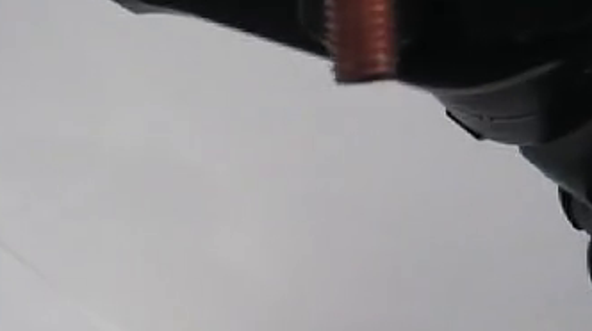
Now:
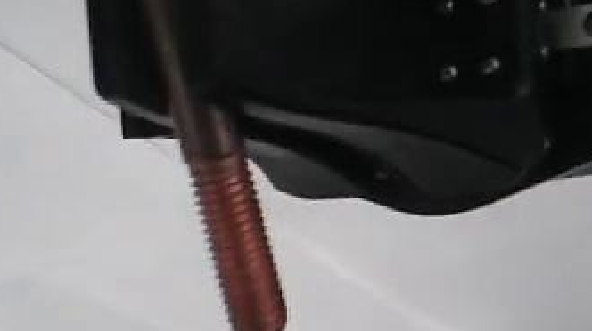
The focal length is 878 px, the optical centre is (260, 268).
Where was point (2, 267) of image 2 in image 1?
out of view
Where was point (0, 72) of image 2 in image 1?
out of view
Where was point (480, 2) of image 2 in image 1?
moved
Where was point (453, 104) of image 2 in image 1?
moved
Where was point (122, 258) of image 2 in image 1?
out of view
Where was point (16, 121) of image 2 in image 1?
out of view
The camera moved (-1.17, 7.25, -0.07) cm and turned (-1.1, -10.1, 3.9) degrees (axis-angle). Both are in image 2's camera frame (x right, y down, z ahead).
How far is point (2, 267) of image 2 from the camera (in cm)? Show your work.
Same point in image 1: out of view, so can't triangulate
Depth ~ 48.8 cm
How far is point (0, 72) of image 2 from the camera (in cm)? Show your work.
Same point in image 1: out of view, so can't triangulate
Depth ~ 75.3 cm
